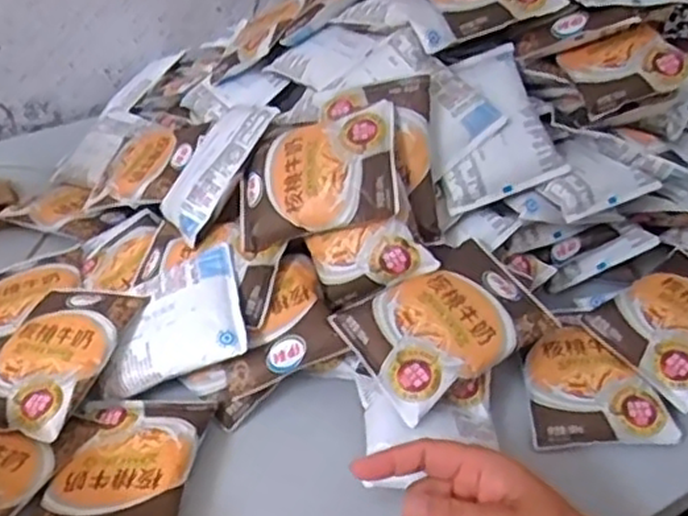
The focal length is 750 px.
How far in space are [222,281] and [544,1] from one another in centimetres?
35.0

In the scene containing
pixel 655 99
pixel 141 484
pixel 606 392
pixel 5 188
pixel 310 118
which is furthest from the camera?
pixel 5 188

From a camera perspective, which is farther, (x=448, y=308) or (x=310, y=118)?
(x=310, y=118)

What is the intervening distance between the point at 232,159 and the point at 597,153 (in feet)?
0.97

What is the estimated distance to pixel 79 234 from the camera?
2.352ft

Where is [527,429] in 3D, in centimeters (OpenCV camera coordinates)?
(12.8, 12.0, 52.3)

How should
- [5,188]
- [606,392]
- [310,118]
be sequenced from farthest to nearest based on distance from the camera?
[5,188] → [310,118] → [606,392]

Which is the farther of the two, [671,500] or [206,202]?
[206,202]

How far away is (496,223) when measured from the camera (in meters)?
0.60

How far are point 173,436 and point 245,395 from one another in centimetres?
6.2

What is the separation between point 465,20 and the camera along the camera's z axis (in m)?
0.62

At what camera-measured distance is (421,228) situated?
0.58 metres

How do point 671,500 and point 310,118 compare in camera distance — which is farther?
point 310,118

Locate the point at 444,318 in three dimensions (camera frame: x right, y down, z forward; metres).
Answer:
(0.071, 0.043, 0.528)

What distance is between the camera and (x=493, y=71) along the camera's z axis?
63.0cm

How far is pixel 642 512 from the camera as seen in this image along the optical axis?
0.48m

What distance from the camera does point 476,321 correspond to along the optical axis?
1.721 ft

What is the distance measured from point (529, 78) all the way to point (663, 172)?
135 millimetres

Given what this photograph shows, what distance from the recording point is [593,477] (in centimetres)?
50.1

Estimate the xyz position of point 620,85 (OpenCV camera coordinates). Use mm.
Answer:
(217, -136, 592)

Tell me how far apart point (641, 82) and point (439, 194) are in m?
0.18

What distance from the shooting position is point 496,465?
419mm

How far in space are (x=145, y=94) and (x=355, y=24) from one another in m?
0.34
